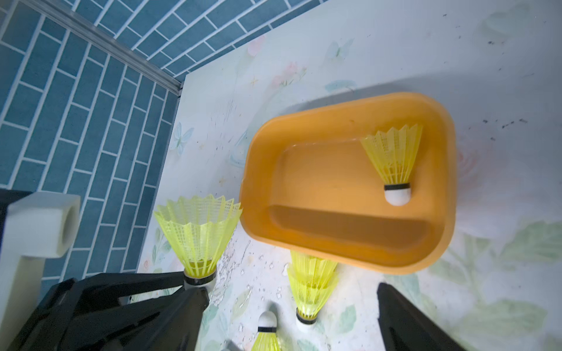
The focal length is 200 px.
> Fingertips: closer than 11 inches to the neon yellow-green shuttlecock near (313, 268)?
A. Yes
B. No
A
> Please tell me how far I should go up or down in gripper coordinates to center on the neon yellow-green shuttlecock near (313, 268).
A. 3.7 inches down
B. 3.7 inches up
A
